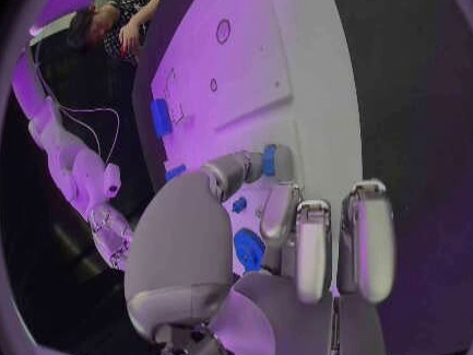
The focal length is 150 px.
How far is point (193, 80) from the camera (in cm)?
17.4
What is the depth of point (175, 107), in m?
0.20
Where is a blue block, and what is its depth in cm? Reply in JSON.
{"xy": [158, 106], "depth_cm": 23.8}
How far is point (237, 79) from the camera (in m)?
0.13
